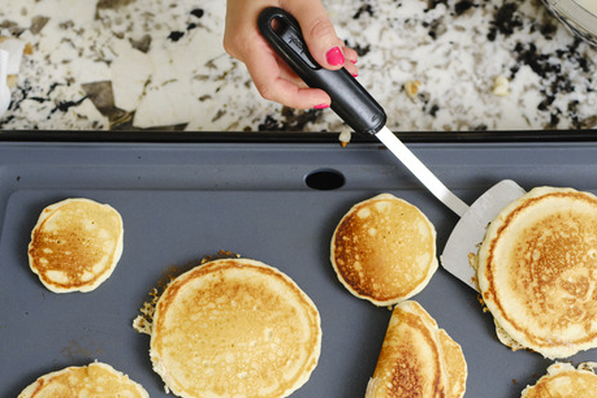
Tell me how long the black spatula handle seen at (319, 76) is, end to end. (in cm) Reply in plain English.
Roughly 10.7cm at its longest.
